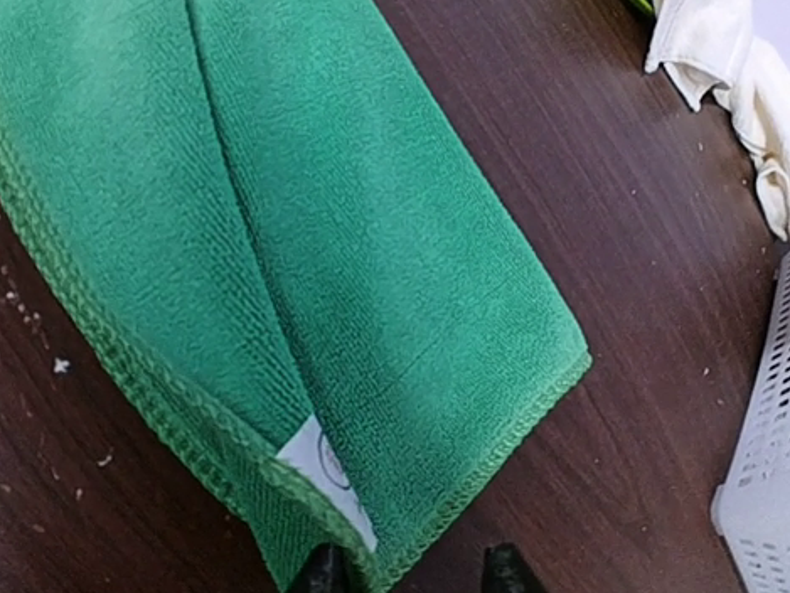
(1) If a hand at the photo's centre reaches for the cream-white cloth towel at <708, 48>, does it go left or right?
Solution: right
(2) From the point of view of a person staring straight into this camera, is the cream-white cloth towel at <708, 48> toward their right or left?
Solution: left
(3) If the robot kept only the right half of the image, would the part of the green towel at <240, 189> still be visible?
Solution: no
(4) Drag the green towel at <240, 189> horizontally toward the nearest side edge of the frame. Which of its sides is at the front, left or right?
Solution: left
